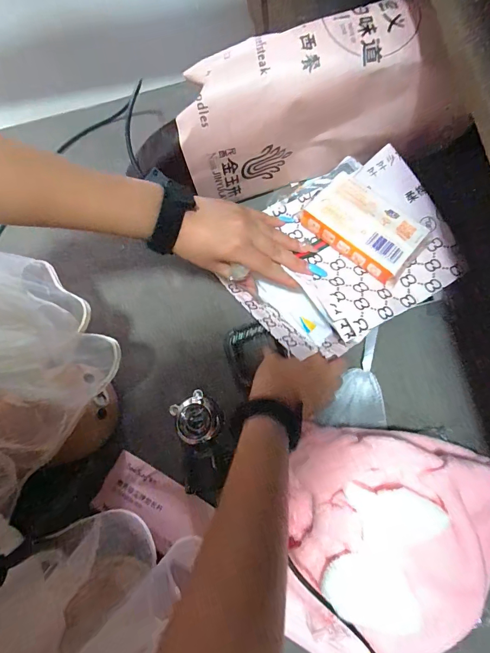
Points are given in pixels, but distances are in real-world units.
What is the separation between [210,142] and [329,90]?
12.5 cm

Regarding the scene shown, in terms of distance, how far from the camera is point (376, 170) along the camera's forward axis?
1.327ft

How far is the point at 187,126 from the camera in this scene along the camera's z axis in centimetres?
36.0

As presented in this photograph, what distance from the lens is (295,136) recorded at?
1.310 ft

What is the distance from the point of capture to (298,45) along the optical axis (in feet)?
1.093

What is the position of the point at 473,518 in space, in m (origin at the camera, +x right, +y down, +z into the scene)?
(0.198, 0.167, 0.316)

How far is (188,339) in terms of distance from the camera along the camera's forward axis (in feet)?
1.521

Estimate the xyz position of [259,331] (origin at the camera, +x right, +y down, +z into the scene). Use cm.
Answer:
(1.8, 0.6, 42.9)

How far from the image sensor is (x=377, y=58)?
33.3 cm

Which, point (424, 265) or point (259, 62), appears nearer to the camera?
point (259, 62)

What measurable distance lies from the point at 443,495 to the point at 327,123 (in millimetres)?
382

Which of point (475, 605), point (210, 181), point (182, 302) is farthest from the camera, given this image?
point (182, 302)

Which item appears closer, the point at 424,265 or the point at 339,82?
the point at 339,82

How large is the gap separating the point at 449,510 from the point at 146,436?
0.327 metres

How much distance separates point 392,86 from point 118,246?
369mm

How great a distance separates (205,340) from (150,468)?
168mm

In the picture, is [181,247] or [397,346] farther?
[397,346]

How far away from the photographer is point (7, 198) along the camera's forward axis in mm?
259

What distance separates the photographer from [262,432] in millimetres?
295

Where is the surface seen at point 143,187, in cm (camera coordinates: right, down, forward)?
(-8.8, -12.0, 31.5)

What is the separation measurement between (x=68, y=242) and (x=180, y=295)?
0.180 m

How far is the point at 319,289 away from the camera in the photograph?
0.358 meters

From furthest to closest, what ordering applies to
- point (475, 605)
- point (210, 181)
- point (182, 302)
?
point (182, 302), point (210, 181), point (475, 605)
